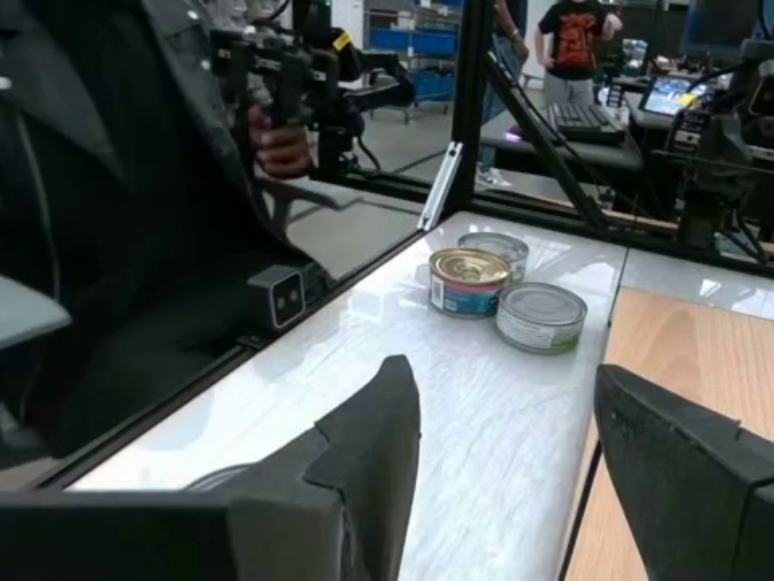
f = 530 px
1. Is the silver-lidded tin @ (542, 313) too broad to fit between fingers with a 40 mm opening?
Yes
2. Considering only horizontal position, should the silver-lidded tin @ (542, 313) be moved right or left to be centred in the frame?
left
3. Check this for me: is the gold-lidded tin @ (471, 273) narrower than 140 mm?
Yes
